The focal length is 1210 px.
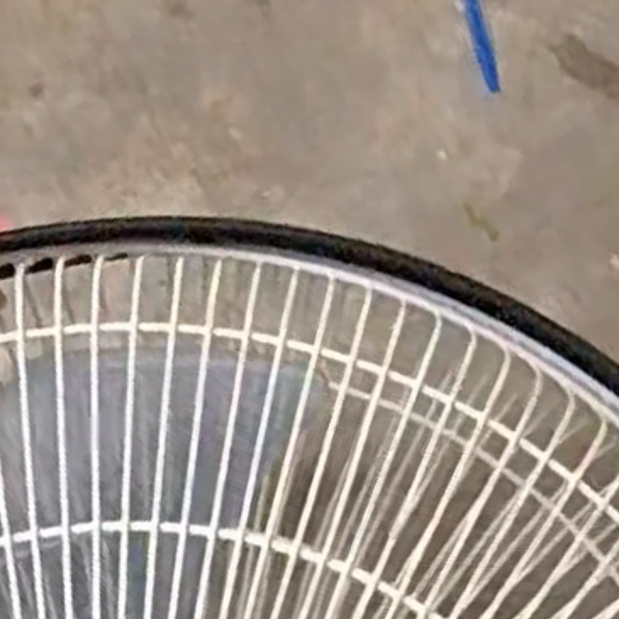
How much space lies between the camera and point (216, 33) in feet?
2.130

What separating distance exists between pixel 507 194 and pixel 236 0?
0.603 ft

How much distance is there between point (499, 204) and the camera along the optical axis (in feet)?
2.027

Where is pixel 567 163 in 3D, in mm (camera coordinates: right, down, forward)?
(135, -76, 623)

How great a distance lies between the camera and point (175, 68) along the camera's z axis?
2.103 ft

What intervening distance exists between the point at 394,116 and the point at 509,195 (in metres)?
0.075

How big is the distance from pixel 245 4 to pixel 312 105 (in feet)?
0.241

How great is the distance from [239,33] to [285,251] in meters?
0.321

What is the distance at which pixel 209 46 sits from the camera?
0.647 m

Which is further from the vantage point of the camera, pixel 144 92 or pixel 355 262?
pixel 144 92

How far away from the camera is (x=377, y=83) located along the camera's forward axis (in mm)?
640

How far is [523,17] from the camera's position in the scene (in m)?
0.647

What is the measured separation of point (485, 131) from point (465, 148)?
0.048ft

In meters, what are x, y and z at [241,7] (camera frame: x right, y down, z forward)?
(-0.037, -0.165, 0.654)

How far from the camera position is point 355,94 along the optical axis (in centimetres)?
63.8

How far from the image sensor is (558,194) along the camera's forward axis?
24.35 inches

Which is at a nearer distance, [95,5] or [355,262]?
[355,262]

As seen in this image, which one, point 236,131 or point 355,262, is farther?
point 236,131

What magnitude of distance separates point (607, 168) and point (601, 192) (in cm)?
1.4

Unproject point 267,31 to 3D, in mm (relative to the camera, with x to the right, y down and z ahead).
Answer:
(-23, -151, 649)

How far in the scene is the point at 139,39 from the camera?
64.8cm
